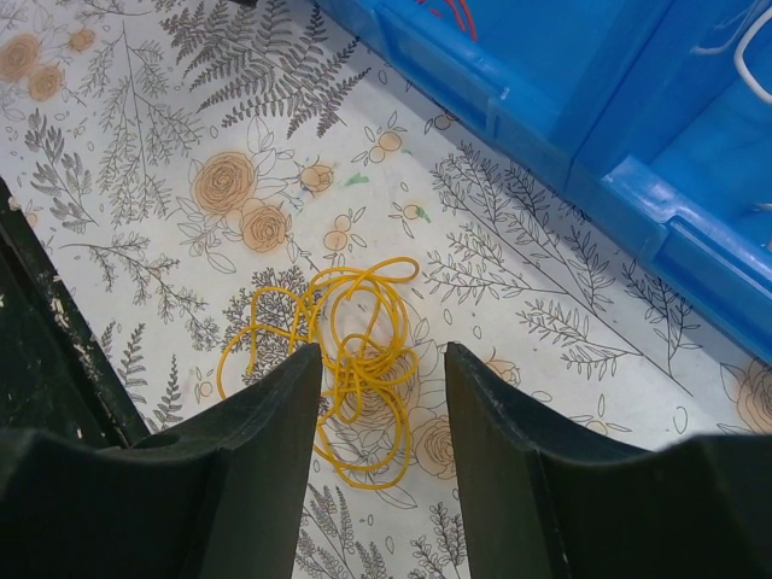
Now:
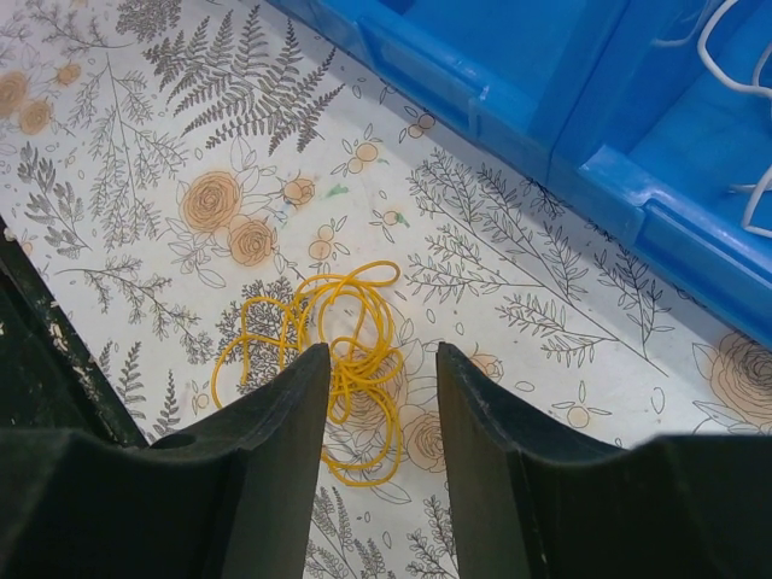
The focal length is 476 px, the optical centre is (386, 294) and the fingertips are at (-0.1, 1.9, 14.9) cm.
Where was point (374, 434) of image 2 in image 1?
[382, 435]
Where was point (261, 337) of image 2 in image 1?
[269, 327]
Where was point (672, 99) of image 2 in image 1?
[700, 109]
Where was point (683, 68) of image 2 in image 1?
[714, 77]
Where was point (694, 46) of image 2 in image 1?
[730, 55]
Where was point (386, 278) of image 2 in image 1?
[404, 274]
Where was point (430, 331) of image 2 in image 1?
[446, 332]
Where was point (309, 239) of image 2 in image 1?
[325, 228]
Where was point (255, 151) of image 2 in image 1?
[272, 133]
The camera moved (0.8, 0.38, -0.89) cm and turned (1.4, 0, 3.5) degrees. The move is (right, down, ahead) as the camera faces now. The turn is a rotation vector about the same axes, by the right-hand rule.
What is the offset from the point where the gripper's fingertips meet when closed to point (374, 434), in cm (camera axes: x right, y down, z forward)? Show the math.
In image 1: (382, 435)
Lens distortion: small
Corrected for the turn = (382, 435) rotated by (-1.4, 0, -3.5) degrees = (391, 448)
Shift in x = 391 − 374 = 17 px
Pixels from centre = 391 − 386 = 5 px
Depth = (focal length × move right − pixels from centre × move ahead) / shift = (476 × 0.8 − 5 × (-0.89)) / 17 = (380.8 − (-4.45)) / 17 = 385.25 / 17 = 22.7 cm
Right of the camera = (x − centre x) × depth / focal length = (374 − 386) × 22.7 / 476 = -0.6 cm
Down from the camera = (y − centre y) × depth / focal length = (434 − 294) × 22.7 / 476 = 6.7 cm
Offset = (right, down, depth) − fingertips = (-0.6, 6.7, 22.7) − (-0.1, 1.9, 14.9) = (-0.5, 4.8, 7.8) cm
Between the fingers? no
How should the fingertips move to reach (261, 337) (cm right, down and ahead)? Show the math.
In image 1: (269, 327)
Lens distortion: small, but the shift is too small to rely on once the turn is undone
Estimated depth ≈ 25.2 cm
Right of the camera = (x − centre x) × depth / focal length = (261 − 386) × 25.2 / 476 = -6.6 cm
Down from the camera = (y − centre y) × depth / focal length = (337 − 294) × 25.2 / 476 = 2.3 cm
Offset = (right, down, depth) − fingertips = (-6.6, 2.3, 25.2) − (-0.1, 1.9, 14.9) = (-6.5, 0.4, 10.3) cm
Between the fingers? no
